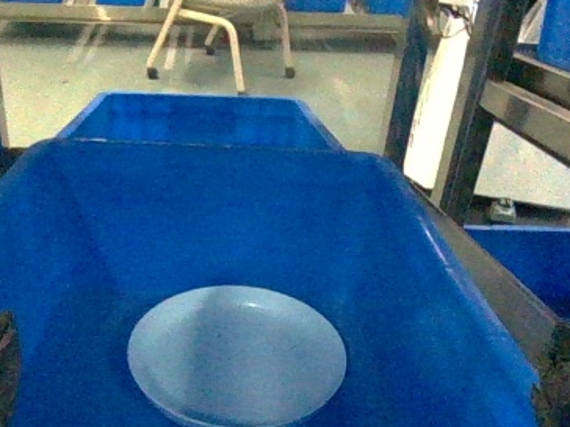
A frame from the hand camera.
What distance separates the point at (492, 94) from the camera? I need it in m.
0.972 metres.

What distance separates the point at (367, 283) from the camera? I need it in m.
0.602 metres.

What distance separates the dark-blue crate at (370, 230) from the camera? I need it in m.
0.596 metres.

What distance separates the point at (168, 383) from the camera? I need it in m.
0.520 metres.

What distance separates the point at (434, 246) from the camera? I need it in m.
0.439 metres.

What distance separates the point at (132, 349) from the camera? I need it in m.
0.530 metres.

